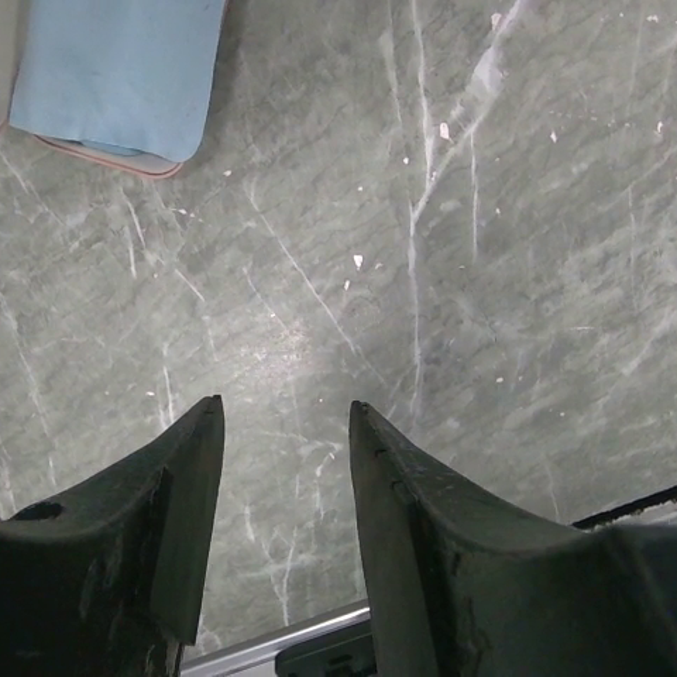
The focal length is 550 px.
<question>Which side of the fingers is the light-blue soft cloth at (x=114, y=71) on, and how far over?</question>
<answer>7.5 cm left.</answer>
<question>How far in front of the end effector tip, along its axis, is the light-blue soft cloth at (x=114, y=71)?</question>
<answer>14.6 cm.</answer>
